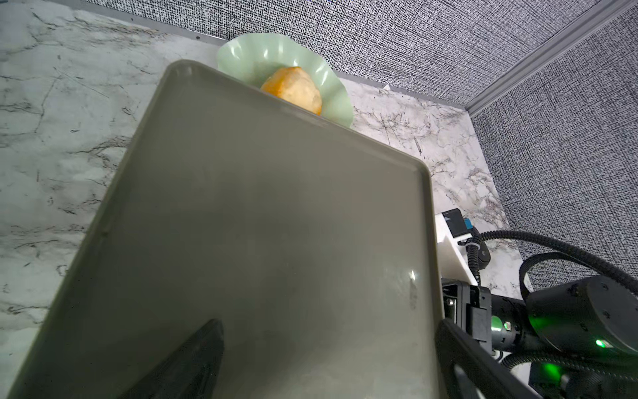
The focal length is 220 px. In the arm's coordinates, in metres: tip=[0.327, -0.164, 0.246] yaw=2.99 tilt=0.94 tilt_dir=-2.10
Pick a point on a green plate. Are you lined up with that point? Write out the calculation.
Green plate: at (253, 54)
Going straight down, the gripper lands at: (295, 320)
Offset right in the picture ~ -0.036 m
Offset up in the picture ~ 0.351 m
Picture right, in the arm's axes = (cos(yaw), sin(yaw)) = (cos(2.99), sin(2.99)) = (-0.989, 0.151)
Picture up, in the arm's axes = (-sin(yaw), cos(yaw)) = (-0.151, -0.989)
Move = offset right * picture right + offset up * picture up = -0.036 * (-0.989, 0.151) + 0.351 * (-0.151, -0.989) = (-0.017, -0.353) m
New position = tip + move = (0.327, -0.164) + (-0.017, -0.353) = (0.310, -0.517) m
Distance to move = sqrt((-0.017)**2 + (-0.353)**2) = 0.353 m
Lined up (within 0.02 m)? 0.353 >= 0.02, so no
